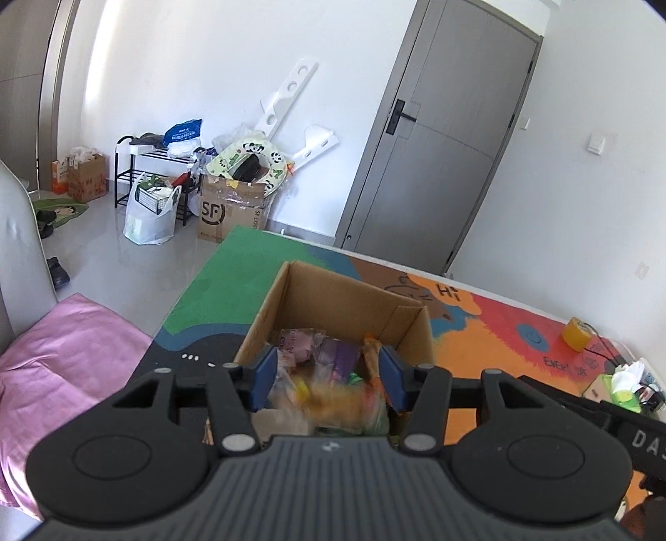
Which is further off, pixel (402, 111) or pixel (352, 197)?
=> pixel (352, 197)
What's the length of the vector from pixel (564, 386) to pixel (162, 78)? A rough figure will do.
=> approx. 2.4 meters
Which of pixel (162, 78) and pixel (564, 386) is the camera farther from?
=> pixel (162, 78)
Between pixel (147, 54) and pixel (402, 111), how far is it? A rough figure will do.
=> approx. 1.7 meters
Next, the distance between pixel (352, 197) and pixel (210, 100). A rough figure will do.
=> approx. 1.1 meters
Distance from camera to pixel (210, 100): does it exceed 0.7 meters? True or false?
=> true
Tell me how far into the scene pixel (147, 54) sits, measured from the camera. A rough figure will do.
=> approx. 1.4 meters
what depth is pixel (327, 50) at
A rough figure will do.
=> approx. 1.4 meters
